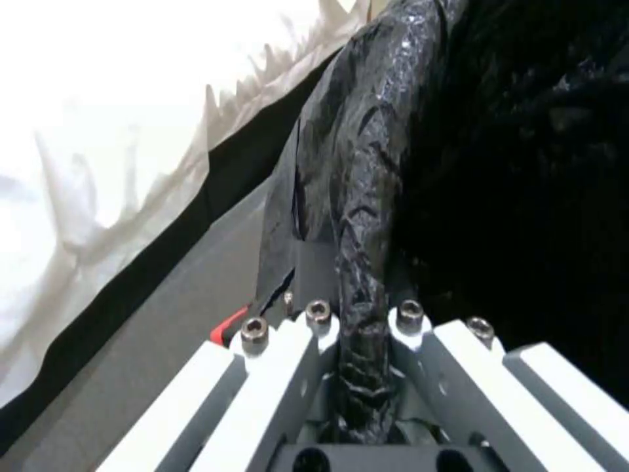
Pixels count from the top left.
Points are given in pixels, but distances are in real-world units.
| the spot at pixel column 107, row 55 to the spot at pixel column 140, row 119 dist | 2.3 inches. |
| point-to-point distance the spot at pixel column 182, row 21–the spot at pixel column 201, row 228 | 10.4 inches. |
| nearer to lens (the spot at pixel column 162, row 280 / the spot at pixel column 182, row 21) | The spot at pixel column 182, row 21. |
| the spot at pixel column 201, row 228 camera range | 23.4 inches. |
| closer: the spot at pixel column 107, row 55 or the spot at pixel column 24, row 61 | The spot at pixel column 24, row 61. |
| 3D dist the spot at pixel column 103, row 242 to the spot at pixel column 162, row 280 | 6.7 inches. |
| viewer distance to the spot at pixel column 103, row 242 | 15.0 inches. |
| viewer distance to the spot at pixel column 140, row 119 | 15.1 inches. |
